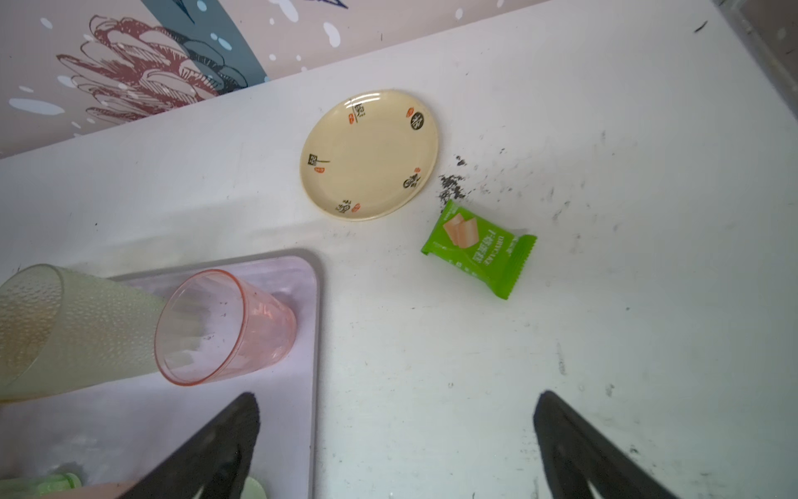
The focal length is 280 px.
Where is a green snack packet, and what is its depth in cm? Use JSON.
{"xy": [475, 245], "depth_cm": 23.2}
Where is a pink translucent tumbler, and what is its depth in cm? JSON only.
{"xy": [206, 338], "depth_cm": 21.8}
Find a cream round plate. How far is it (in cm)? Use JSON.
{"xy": [370, 153], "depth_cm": 30.8}
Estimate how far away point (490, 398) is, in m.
0.21
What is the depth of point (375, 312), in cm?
25.2
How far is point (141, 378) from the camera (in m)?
0.28
